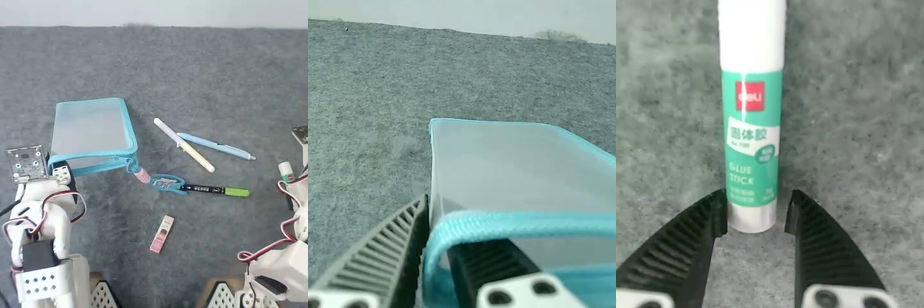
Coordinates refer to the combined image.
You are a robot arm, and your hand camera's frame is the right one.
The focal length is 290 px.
lens-to-glue stick at (751, 126) distance: 9.6 cm
the point at (801, 158) distance from lens: 12.0 cm
the point at (627, 158) or the point at (857, 253) farther away: the point at (627, 158)
the point at (694, 226) range from camera: 10.2 cm
point-to-point distance the point at (660, 150)–the glue stick at (751, 126): 4.4 cm
the point at (660, 150) distance to camera: 11.7 cm
depth at the point at (645, 268): 8.3 cm
